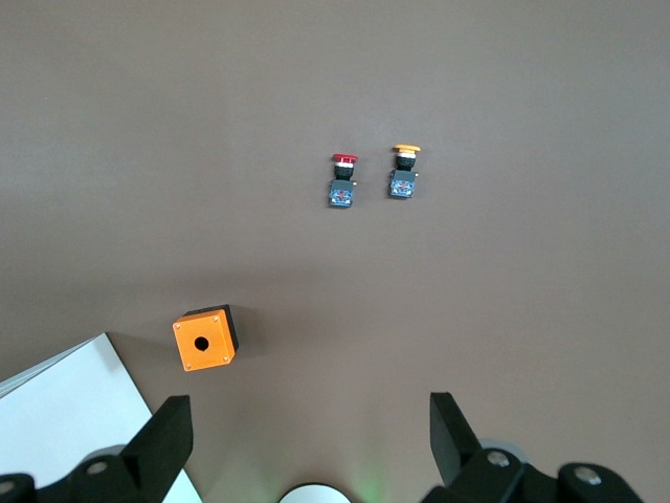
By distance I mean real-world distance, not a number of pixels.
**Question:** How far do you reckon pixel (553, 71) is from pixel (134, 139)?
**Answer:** 25.5 inches

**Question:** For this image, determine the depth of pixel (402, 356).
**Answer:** 26.6 inches

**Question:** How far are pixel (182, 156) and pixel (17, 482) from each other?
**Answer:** 23.1 inches

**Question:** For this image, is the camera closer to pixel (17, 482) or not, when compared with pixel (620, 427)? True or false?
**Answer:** True

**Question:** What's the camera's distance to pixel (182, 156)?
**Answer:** 24.5 inches

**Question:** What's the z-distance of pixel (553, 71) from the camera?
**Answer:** 24.1 inches

